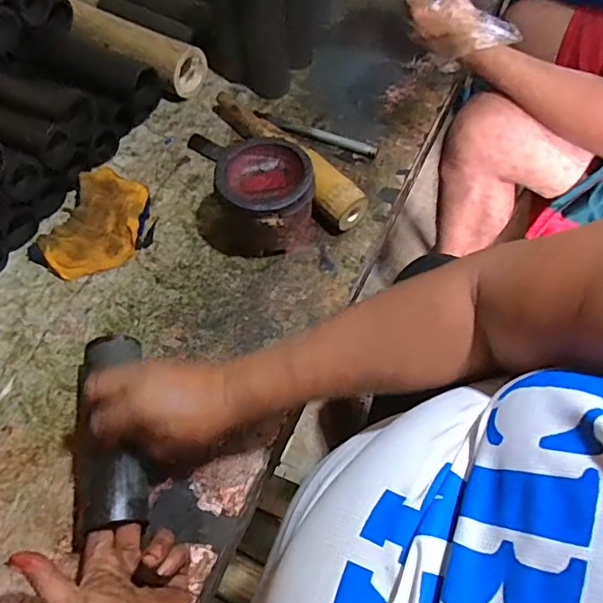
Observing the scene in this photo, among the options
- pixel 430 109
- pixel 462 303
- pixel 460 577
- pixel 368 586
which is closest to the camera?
pixel 460 577

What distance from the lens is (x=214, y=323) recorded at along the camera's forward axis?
0.609 m

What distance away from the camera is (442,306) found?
0.404m

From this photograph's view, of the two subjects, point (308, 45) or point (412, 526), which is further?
point (308, 45)

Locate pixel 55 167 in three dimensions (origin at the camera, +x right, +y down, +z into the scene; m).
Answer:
(-0.297, -0.162, 0.653)

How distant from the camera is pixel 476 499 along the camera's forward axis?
11.73 inches

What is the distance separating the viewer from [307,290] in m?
0.631

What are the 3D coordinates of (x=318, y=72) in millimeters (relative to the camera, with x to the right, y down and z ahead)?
(26, -351, 829)

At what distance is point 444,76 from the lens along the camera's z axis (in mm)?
817

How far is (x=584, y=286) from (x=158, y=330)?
0.443 m

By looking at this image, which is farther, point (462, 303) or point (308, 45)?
point (308, 45)

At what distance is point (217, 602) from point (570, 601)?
2.545 ft

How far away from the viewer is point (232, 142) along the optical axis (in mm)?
760

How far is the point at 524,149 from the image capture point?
735mm

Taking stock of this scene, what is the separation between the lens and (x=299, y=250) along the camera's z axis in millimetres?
660

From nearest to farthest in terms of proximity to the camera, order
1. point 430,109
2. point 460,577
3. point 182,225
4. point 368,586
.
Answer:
point 460,577 < point 368,586 < point 182,225 < point 430,109

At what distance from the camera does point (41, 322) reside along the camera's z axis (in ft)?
2.021

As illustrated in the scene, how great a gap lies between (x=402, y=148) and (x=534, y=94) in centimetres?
17.6

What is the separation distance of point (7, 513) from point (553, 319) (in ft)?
1.640

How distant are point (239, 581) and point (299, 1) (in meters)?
0.919

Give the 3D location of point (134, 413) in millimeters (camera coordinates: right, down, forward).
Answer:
(-134, 90, 439)

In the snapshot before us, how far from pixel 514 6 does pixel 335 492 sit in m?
1.014
